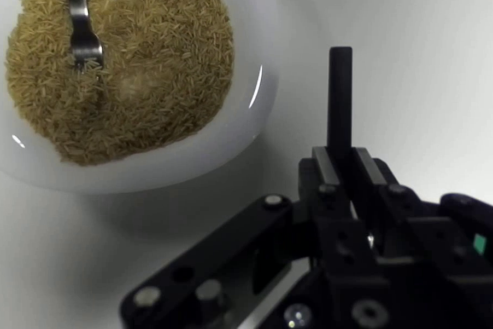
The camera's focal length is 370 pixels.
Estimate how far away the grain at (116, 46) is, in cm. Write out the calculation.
Real span: about 15.7 cm
Opposite edges: (6, 78), (228, 15)
Apparent span = sqrt((228 - 6)^2 + (78 - 15)^2) = 231 px
Depth = focal length * real span / apparent span = 370 * 15.7 / 231 = 25.1 cm
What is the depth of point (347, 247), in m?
0.090
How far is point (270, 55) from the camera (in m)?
0.266
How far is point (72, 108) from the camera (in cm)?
25.3
